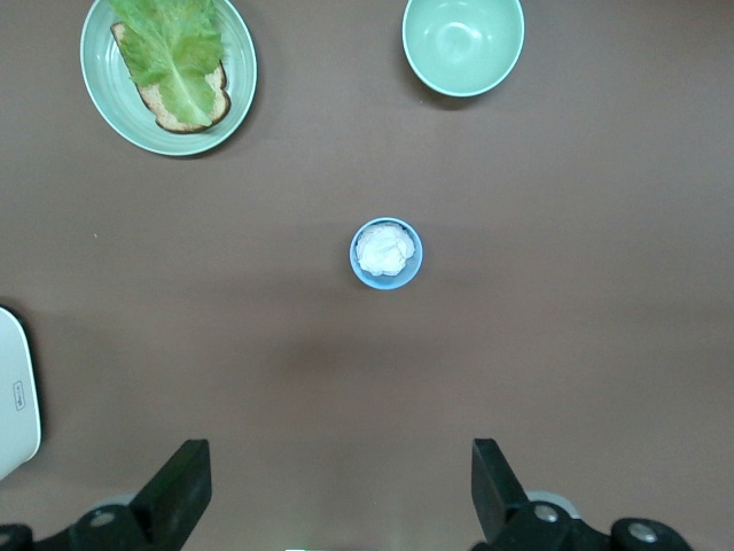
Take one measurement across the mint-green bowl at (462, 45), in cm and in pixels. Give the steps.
True size ≈ 12.8 cm
Edges: (405, 48), (521, 48)
Apparent size = 521 − 405 = 116 px
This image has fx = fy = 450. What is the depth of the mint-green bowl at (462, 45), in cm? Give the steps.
Distance from the camera = focal length × true size / apparent size = 450 × 12.8 / 116 = 49.7 cm
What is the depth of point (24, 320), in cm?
59.0
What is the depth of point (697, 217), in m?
0.585
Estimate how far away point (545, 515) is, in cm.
10.1
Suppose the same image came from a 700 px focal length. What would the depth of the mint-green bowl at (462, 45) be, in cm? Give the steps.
Distance from the camera = focal length × true size / apparent size = 700 × 12.8 / 116 = 77.2 cm
